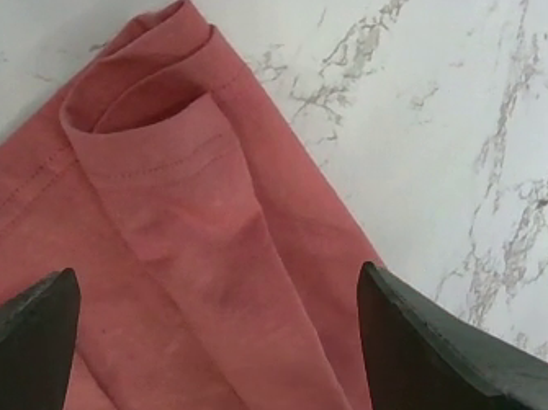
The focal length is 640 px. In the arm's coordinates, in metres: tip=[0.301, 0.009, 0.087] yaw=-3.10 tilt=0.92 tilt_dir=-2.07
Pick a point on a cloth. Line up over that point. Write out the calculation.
Cloth: pixel (159, 180)
Where the gripper would land: (89, 241)
Offset right in the picture ≈ 0.013 m
Offset up in the picture ≈ 0.020 m
Picture right, in the arm's axes = (cos(yaw), sin(yaw)) = (cos(-3.10), sin(-3.10)) = (-0.999, -0.042)
Picture up, in the arm's axes = (-sin(yaw), cos(yaw)) = (0.042, -0.999)
Move = offset right · picture right + offset up · picture up = 0.013 · (-0.999, -0.042) + 0.020 · (0.042, -0.999) = (-0.012, -0.021) m
Goal = tip + move = (0.301, 0.009) + (-0.012, -0.021) = (0.289, -0.012) m
Distance to move = √((-0.012)² + (-0.021)²) = 0.024 m
Lined up to begin with (within 0.02 m)? 0.024 ≥ 0.02, so no
